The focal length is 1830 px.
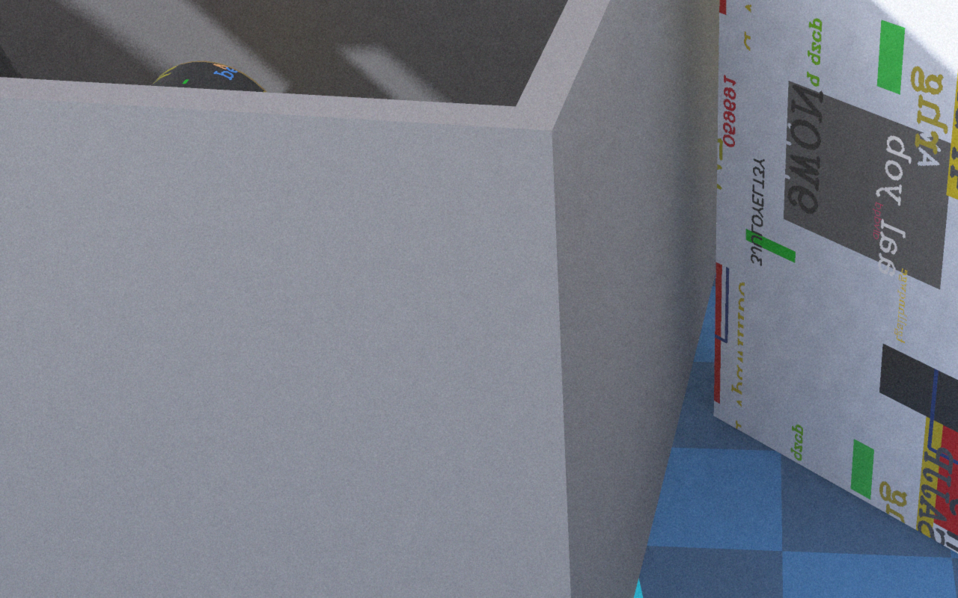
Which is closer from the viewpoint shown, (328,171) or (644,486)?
(328,171)

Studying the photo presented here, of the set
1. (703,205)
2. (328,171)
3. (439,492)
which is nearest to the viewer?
(328,171)

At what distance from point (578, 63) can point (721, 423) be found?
0.693ft

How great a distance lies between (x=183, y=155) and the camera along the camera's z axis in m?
0.336

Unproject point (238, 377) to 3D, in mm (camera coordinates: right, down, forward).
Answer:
(-48, 15, 361)

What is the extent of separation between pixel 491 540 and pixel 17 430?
0.103m

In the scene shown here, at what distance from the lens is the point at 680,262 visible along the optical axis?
502 mm

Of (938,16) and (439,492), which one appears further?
(938,16)

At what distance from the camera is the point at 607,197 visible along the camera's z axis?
376 millimetres

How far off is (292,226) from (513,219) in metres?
0.042

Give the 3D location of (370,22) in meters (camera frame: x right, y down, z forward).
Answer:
(-0.038, -0.098, 0.644)

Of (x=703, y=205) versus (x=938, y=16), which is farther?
(x=703, y=205)

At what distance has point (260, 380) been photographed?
36.0cm

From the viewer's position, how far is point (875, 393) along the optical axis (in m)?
0.471

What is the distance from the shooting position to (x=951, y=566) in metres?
0.468

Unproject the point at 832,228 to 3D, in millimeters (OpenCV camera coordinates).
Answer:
(89, -18, 459)

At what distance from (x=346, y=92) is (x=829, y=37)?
0.263 meters

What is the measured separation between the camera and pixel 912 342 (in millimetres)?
453

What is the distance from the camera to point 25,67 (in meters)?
0.689

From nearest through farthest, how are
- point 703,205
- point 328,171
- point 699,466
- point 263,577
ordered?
point 328,171 < point 263,577 < point 699,466 < point 703,205

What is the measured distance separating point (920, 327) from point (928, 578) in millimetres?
66

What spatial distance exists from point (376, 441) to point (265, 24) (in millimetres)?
324

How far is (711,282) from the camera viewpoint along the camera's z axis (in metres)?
0.582
